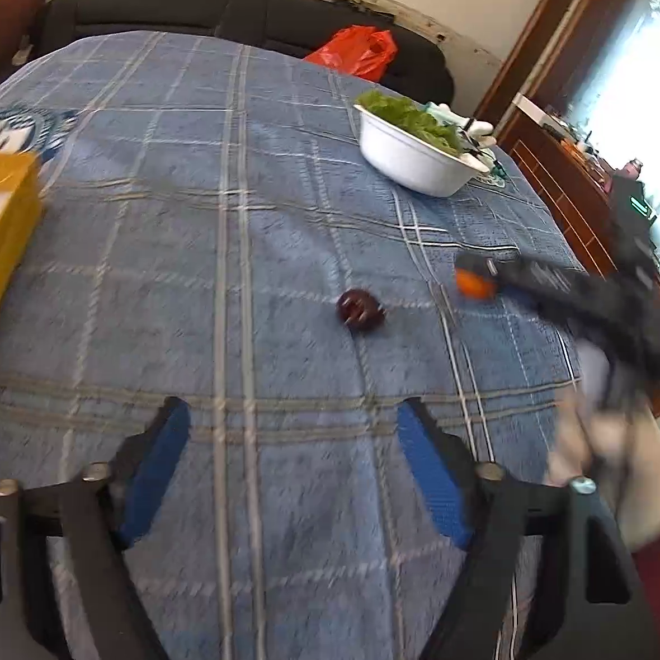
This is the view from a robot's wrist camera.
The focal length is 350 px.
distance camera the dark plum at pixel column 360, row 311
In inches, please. Around 7.6 in.
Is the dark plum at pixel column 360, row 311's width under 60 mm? yes
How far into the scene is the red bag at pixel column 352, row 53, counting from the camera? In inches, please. It's 31.7 in away.
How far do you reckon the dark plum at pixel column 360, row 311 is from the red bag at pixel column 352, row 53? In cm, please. That's roughly 98.3 cm.
